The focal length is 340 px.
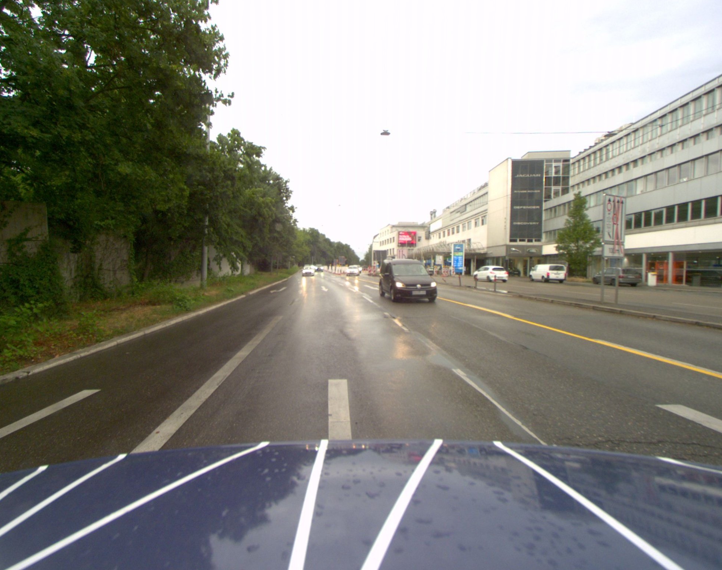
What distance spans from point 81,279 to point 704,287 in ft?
137

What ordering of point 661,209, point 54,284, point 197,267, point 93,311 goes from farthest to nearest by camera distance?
point 661,209, point 197,267, point 93,311, point 54,284

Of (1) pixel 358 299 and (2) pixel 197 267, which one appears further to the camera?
(2) pixel 197 267

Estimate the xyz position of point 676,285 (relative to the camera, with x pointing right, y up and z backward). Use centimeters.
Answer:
(2767, 7, -3334)

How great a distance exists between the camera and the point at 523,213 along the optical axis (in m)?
56.5

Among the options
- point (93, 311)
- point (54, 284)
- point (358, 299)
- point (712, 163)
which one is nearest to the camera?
point (54, 284)

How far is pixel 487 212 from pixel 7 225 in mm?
67964

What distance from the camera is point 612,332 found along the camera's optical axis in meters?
8.59

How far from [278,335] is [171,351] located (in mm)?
2429

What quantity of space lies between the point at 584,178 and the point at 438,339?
5703 centimetres

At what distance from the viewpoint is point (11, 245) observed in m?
7.41

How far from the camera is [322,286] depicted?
25.8m

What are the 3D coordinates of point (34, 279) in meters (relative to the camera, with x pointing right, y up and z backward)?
(-8.19, 0.13, -7.56)

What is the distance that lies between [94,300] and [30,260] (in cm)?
441

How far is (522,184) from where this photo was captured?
56.2m

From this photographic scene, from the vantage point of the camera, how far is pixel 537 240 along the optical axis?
191ft

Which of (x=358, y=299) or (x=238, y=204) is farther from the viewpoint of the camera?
(x=238, y=204)

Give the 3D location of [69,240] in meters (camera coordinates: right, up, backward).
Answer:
(-9.19, 1.37, -9.55)

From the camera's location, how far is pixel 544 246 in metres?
56.4

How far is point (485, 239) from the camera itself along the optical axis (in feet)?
220

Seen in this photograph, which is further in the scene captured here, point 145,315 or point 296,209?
point 296,209

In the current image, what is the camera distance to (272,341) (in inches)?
299

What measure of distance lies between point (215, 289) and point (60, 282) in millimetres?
10816
